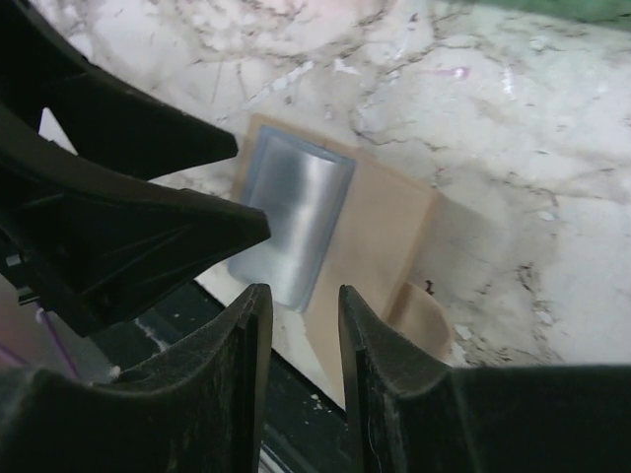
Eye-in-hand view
[request] Okay, the spot at (189, 46) versus the spot at (122, 165): which one's closer to the camera? Answer in a sentence.
[reply] Of the spot at (189, 46) and the spot at (122, 165), the camera is closer to the spot at (122, 165).
[request] What depth does the camera see the spot at (286, 272) at? Answer in cm. Answer in a sentence.
[reply] From the viewpoint of this photo, the spot at (286, 272) is 26 cm away.
[request] Please compare the spot at (100, 356) and the spot at (417, 31) and say which is nearer to the camera. Answer in a sentence.
[reply] Checking the spot at (100, 356) against the spot at (417, 31), the one with less depth is the spot at (417, 31).
[request] Looking at this photo, what's the depth of the spot at (338, 407)? Answer in cm. Answer in a sentence.
[reply] Relative to the camera, the spot at (338, 407) sits at a depth of 26 cm.
